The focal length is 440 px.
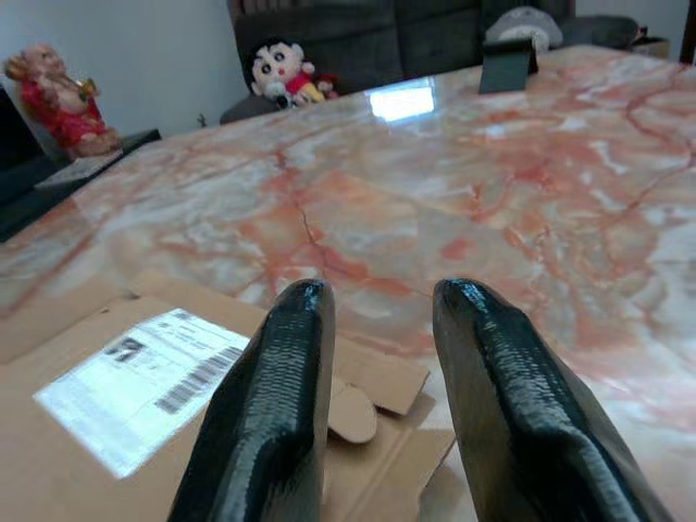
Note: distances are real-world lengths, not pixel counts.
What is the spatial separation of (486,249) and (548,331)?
3.23 inches

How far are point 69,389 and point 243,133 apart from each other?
1.904 feet

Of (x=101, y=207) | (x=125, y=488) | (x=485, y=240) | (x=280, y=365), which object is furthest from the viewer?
(x=101, y=207)

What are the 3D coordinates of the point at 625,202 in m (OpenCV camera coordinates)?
(0.185, -0.038, 0.299)

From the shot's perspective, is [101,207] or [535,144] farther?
[101,207]

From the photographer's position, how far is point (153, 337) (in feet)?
0.852

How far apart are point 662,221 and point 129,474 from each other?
314 mm

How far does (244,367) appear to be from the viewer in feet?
0.217

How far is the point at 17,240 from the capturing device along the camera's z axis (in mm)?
535

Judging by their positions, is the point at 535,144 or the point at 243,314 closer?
the point at 243,314

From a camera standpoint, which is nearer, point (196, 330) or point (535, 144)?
point (196, 330)

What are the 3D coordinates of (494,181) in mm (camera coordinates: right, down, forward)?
(119, -65, 370)

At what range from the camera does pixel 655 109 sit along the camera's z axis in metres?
0.433

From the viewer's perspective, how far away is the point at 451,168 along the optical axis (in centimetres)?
41.3

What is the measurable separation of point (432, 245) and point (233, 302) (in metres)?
0.137

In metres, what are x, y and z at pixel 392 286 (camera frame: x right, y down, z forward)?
(0.025, 0.017, 0.274)

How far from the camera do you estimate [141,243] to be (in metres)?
0.429

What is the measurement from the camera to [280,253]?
344mm

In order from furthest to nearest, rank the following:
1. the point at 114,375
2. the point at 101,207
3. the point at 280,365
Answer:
the point at 101,207 > the point at 114,375 > the point at 280,365

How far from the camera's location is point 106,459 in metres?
0.188

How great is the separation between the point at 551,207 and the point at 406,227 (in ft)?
0.340

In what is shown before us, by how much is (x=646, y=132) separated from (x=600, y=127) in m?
0.040

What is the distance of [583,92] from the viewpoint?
526 millimetres
